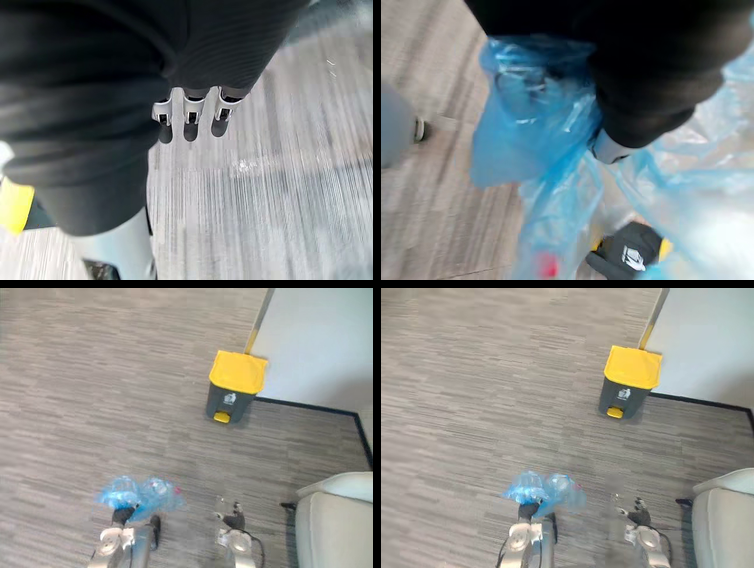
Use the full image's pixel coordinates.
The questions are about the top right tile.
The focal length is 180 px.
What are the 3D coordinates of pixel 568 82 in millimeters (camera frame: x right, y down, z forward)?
(-2, -31, 89)

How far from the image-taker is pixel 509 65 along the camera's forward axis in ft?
0.28

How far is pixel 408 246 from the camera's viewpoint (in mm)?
471

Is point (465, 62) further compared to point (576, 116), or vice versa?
point (465, 62)

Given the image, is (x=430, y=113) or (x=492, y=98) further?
(x=430, y=113)

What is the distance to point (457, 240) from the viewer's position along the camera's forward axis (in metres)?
0.56

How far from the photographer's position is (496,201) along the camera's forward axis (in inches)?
25.66

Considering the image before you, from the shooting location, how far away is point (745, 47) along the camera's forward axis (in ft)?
0.15

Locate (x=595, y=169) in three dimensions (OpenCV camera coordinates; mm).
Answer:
(18, 20, 145)

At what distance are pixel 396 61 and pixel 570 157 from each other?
0.60m

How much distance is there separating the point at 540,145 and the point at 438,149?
0.55m

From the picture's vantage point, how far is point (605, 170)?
14.6 centimetres

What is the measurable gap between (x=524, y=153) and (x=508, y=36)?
64 mm

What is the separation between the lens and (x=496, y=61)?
0.08 m

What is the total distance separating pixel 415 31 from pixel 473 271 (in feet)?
2.48

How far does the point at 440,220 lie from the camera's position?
0.53 metres

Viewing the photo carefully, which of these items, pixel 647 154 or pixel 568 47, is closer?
pixel 568 47
